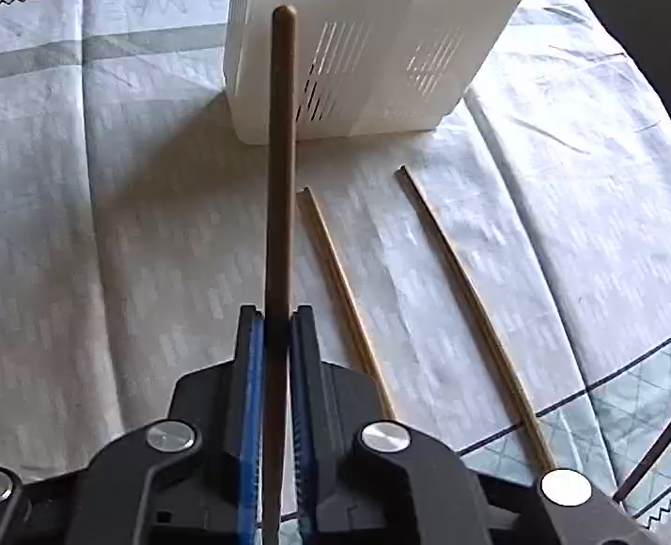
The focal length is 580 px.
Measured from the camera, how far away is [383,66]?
27.8cm

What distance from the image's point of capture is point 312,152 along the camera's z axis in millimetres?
326

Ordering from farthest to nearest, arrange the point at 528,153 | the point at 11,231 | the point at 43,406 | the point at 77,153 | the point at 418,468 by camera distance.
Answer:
1. the point at 528,153
2. the point at 77,153
3. the point at 11,231
4. the point at 43,406
5. the point at 418,468

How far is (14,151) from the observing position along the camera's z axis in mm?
278

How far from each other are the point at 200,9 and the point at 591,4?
0.845 m

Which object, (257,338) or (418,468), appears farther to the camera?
(257,338)

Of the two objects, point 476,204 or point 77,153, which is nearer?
point 77,153

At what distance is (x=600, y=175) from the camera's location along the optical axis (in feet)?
1.254

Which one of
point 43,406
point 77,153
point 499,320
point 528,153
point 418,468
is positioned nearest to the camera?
point 418,468

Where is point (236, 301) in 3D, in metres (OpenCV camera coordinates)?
(-0.048, 0.014, 0.278)

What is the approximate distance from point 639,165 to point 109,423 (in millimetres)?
398

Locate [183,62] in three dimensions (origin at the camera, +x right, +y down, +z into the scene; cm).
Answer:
(-9.3, -12.9, 33.2)

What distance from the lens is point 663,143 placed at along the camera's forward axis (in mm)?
416

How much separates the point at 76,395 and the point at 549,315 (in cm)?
25.5

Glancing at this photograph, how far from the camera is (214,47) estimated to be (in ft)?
1.125

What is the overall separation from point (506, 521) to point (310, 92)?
0.247 metres

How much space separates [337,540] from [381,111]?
0.276 metres

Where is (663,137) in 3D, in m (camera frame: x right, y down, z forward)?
(0.278, -0.101, 0.419)

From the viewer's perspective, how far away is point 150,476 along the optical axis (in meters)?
0.073

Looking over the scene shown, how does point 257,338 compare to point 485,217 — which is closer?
point 257,338

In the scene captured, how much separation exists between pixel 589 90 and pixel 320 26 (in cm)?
28.2

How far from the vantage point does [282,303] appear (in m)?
0.125

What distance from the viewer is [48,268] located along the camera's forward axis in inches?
10.20
